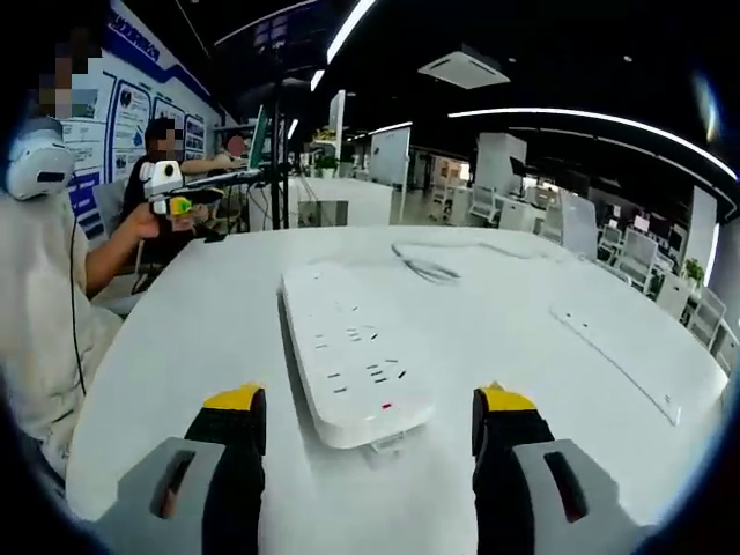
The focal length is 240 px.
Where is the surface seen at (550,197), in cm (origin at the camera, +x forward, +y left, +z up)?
(436.1, -431.8, 200.2)

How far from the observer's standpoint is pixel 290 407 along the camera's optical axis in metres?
0.15

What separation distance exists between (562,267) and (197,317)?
30.10 inches

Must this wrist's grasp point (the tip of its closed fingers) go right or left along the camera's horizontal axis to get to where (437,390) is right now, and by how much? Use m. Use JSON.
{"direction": "right", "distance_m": 0.043}

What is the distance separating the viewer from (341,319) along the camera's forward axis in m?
0.19

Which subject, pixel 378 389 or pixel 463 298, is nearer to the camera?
pixel 378 389

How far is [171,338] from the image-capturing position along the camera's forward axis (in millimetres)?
182

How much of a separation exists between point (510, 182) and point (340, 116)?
4549 mm

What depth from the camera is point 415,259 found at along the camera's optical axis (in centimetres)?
43.3

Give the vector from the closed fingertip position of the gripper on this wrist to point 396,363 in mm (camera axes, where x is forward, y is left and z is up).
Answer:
(20, -6, 3)

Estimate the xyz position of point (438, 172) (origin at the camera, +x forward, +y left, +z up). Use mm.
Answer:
(5012, -1582, 2469)

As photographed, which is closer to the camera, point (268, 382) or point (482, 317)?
point (268, 382)

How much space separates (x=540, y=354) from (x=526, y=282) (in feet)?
0.72

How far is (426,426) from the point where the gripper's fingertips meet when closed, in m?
0.05

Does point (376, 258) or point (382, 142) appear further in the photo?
point (382, 142)

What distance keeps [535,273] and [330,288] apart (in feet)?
1.46

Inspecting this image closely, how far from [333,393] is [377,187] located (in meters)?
2.01

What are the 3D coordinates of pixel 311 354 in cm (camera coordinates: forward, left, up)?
(15.0, 3.7, -4.7)

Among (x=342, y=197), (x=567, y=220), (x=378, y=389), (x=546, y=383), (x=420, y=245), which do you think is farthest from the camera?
(x=342, y=197)

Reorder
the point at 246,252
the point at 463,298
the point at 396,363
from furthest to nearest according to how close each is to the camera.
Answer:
the point at 246,252 > the point at 463,298 > the point at 396,363

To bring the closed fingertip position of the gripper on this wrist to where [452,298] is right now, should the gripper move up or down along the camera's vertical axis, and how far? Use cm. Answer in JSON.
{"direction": "up", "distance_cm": 3.2}

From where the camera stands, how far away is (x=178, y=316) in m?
0.22

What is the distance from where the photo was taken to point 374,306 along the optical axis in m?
0.21

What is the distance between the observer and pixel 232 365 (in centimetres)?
17.2

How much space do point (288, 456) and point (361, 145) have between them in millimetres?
6275

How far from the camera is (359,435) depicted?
0.11m

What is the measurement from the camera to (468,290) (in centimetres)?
34.0
